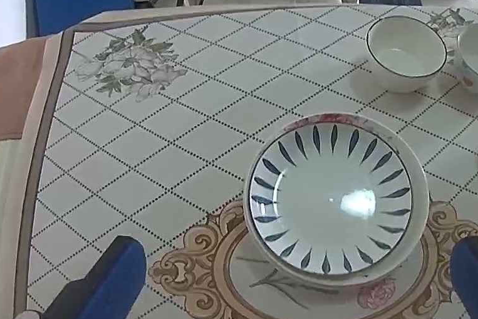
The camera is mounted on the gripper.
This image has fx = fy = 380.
Which way the blue-leaf plate seen at (333, 196) moves to reach the dark-rimmed bowl seen at (406, 52), left or right in the image: right.
Along the image's vertical axis, the red-flowered plate seen at (337, 118) is displaced from the blue-leaf plate seen at (333, 196) in this direction: up.
Considering only the image's vertical axis, the way the blue-leaf plate seen at (333, 196) lies from the dark-rimmed bowl seen at (406, 52) is down.
to get centred horizontally in the frame, the red-flowered plate seen at (337, 118) needs to go left.
